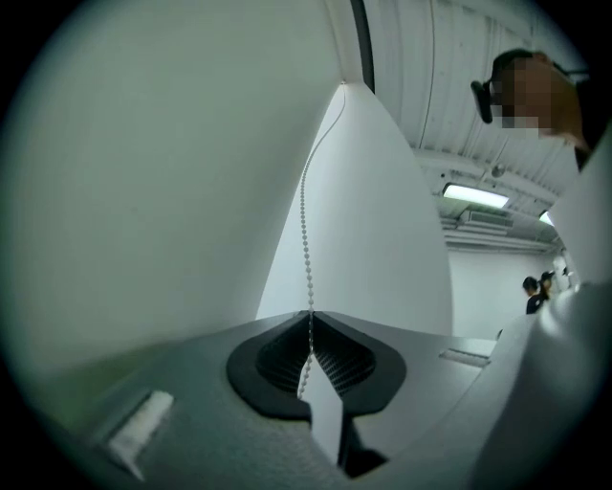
> What's the distance between the point at (422, 162) and the point at (422, 133)? [m] Tell me briefly.
Just about 0.32 m.
> Depth to the point at (422, 133), please. [m] Tell me briefly.
Close to 1.07 m.
> Find the depth of the point at (422, 162). [m] Tell me briefly.
1.20 m or so.
> How far away from the viewer does the point at (434, 197) sit? [m] Tell me briefly.
Looks like 1.69 m.
